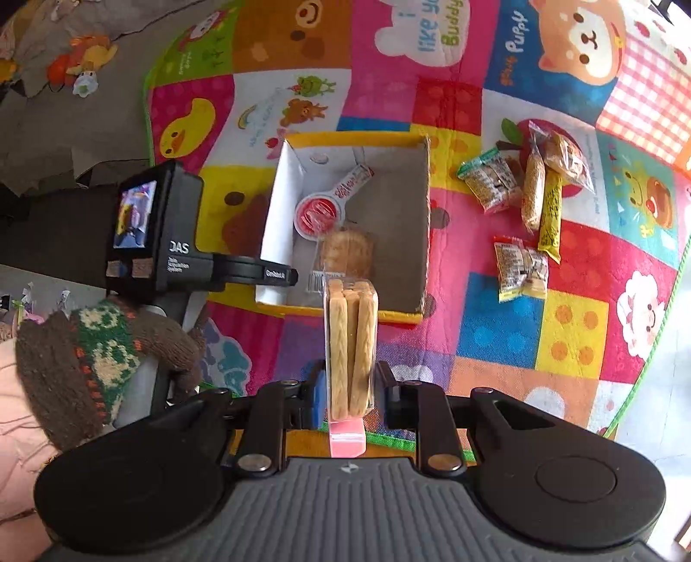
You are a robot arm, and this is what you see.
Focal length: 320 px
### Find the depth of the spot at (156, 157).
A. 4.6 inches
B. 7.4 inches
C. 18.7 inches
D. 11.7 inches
C

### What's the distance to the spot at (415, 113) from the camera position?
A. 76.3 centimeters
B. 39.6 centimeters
B

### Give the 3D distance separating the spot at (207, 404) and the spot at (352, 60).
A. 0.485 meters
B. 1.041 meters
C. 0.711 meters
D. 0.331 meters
A

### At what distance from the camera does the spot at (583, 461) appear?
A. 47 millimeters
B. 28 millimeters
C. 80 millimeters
A

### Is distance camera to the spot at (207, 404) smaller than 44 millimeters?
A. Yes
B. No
B

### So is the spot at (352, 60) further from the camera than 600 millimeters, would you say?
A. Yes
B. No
B

